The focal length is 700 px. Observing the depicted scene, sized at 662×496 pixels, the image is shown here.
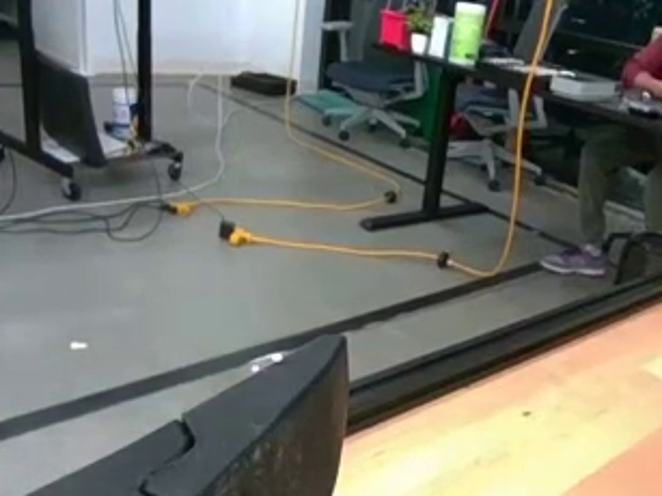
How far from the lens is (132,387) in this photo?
5.777 feet

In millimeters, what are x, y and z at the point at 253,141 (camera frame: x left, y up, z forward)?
(389, 564, 3830)

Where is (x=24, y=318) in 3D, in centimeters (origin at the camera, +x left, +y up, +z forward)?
(79.7, -18.7, 203.2)

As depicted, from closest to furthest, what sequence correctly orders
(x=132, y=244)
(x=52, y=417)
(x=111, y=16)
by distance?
1. (x=52, y=417)
2. (x=132, y=244)
3. (x=111, y=16)

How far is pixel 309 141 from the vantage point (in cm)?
396.9

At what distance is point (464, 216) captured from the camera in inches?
121.87

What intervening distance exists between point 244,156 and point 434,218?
1073 millimetres

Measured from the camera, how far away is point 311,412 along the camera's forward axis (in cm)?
8.8

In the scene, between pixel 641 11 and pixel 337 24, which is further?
pixel 337 24

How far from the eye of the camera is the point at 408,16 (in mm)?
2512

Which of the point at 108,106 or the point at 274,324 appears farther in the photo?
the point at 108,106

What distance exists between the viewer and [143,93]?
308.5cm

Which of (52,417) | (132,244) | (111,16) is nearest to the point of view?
(52,417)

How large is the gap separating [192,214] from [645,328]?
2437 millimetres

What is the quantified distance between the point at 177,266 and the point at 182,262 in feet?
0.134

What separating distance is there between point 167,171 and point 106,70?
79.1 cm

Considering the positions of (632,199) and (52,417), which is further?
(632,199)

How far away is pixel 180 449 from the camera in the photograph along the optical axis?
0.233 ft

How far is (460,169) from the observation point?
3.655 meters

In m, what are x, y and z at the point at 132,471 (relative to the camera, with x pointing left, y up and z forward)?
(0.017, -0.020, 0.067)

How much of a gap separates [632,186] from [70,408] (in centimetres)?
211.2

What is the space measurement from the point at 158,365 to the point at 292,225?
105.8 centimetres

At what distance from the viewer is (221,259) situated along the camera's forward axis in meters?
2.476
